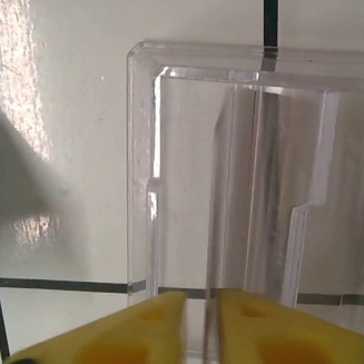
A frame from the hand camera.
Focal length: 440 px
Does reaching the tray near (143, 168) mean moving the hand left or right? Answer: Left
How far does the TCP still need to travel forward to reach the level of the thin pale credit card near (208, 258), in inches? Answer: 1.8in
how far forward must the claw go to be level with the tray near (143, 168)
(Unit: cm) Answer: 5.4cm
